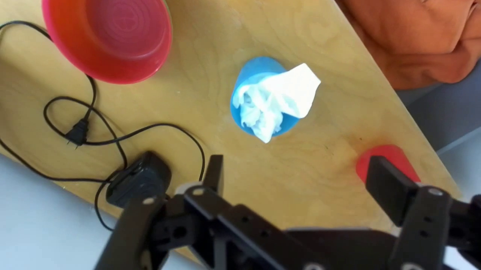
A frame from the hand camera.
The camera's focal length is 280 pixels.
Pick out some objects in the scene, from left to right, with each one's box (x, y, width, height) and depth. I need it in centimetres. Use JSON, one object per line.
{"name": "red bowl", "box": [42, 0, 130, 84], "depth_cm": 31.5}
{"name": "black power adapter", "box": [106, 152, 65, 56], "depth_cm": 39.0}
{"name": "blue cup", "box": [230, 57, 69, 80], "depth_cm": 28.6}
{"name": "white crumpled tissue", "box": [233, 63, 88, 80], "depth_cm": 27.3}
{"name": "orange cloth", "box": [337, 0, 144, 90], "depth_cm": 52.9}

